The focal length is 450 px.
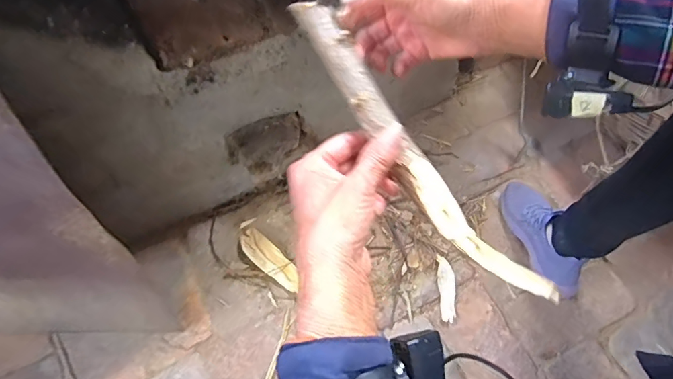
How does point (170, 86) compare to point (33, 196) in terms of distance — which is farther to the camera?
point (170, 86)

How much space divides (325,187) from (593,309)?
0.692m

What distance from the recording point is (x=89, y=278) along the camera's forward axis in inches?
28.61

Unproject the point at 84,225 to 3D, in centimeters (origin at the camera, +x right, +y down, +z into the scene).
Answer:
(-28.9, 3.9, 59.3)

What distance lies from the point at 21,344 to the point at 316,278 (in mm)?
795

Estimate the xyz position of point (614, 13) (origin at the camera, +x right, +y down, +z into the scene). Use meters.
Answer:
(0.203, -0.128, 0.290)

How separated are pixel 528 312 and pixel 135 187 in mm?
710

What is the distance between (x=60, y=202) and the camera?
1.835 ft

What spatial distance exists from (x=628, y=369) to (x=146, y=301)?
80.9 centimetres

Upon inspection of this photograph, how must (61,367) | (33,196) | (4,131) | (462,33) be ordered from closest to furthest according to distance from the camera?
(462,33), (4,131), (33,196), (61,367)

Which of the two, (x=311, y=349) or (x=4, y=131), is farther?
(x=4, y=131)

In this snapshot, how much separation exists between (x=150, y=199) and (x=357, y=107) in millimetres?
623

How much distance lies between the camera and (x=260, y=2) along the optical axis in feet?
2.416

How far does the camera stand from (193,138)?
797 mm

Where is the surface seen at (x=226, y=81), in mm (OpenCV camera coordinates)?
(-161, -166, 712)

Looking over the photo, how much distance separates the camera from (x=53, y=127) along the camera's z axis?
26.83 inches

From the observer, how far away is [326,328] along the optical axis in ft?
0.860

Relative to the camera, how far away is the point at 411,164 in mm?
324

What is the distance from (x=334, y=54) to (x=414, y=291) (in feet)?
1.863

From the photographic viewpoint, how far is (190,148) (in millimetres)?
816

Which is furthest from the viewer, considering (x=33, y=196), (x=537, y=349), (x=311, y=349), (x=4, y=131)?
(x=537, y=349)

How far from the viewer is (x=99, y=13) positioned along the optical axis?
0.560 meters

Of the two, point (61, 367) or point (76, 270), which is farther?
point (61, 367)
